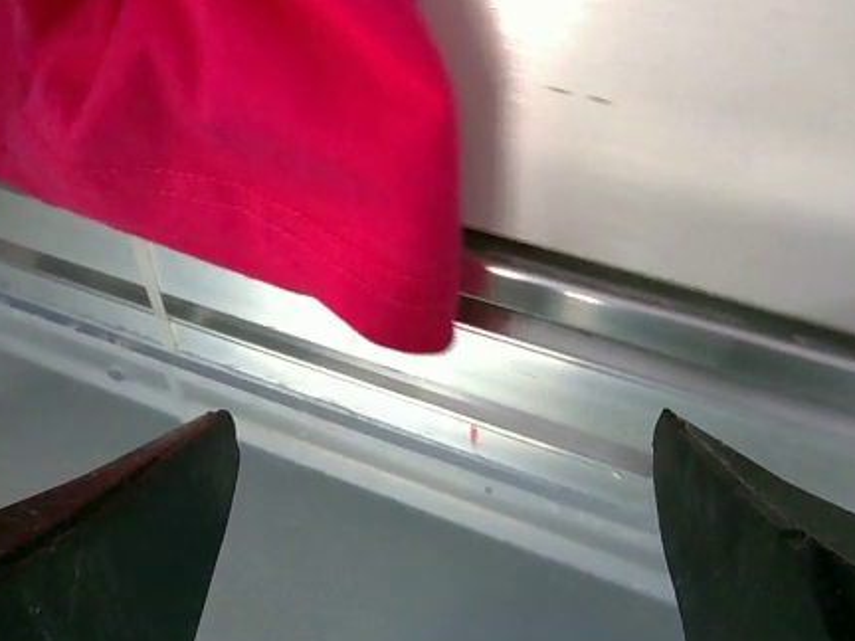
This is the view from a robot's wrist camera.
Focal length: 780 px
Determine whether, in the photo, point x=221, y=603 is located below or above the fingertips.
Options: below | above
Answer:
below
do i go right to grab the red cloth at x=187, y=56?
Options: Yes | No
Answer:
No
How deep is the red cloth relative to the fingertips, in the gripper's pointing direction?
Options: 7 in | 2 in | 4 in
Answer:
2 in
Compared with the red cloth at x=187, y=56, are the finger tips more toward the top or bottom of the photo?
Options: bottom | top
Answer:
bottom
